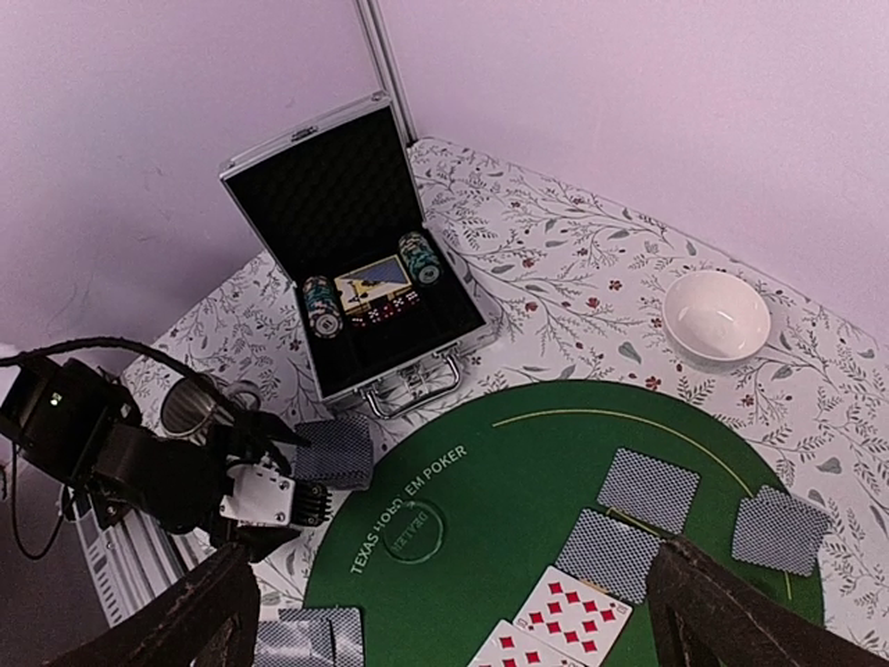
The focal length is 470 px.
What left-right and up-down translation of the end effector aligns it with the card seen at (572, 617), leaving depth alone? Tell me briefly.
The move is 4.1 inches right and 10.8 inches down.
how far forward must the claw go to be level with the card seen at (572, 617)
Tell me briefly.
Looks like 5.6 inches.
